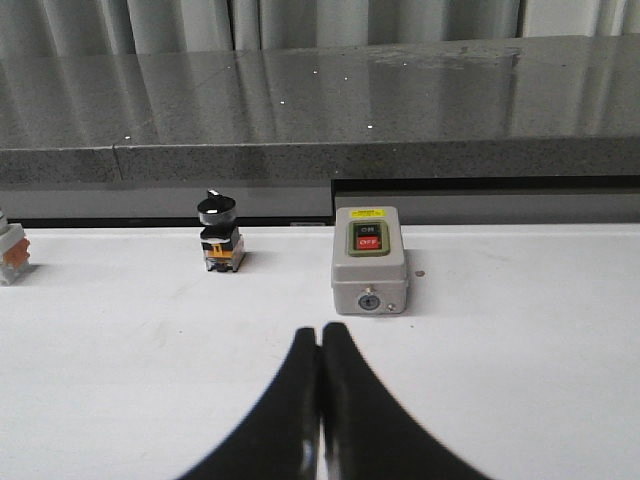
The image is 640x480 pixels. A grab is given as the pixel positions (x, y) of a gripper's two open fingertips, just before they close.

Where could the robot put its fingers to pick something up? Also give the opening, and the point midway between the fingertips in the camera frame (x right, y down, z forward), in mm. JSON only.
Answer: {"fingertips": [[322, 262], [414, 262]], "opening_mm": 79, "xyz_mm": [44, 29, 423]}

